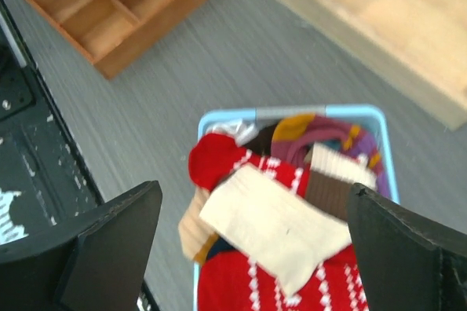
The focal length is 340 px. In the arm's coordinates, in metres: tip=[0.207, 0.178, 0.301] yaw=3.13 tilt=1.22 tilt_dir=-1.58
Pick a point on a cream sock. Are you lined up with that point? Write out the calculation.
Cream sock: pixel (274, 225)
Going straight down, the gripper lands at: (256, 231)
Offset right in the picture ≈ 0.017 m
Offset up in the picture ≈ 0.006 m
Picture right, in the arm's axes = (cos(yaw), sin(yaw)) = (cos(3.13), sin(3.13)) = (-1.000, 0.012)
Picture up, in the arm's axes = (-sin(yaw), cos(yaw)) = (-0.012, -1.000)
Move = offset right × picture right + offset up × picture up = 0.017 × (-1.000, 0.012) + 0.006 × (-0.012, -1.000) = (-0.017, -0.006) m
Goal = tip + move = (0.207, 0.178) + (-0.017, -0.006) = (0.190, 0.172) m
Distance to move = √((-0.017)² + (-0.006)²) = 0.018 m
Lined up (within 0.02 m)? 0.018 < 0.02, so yes
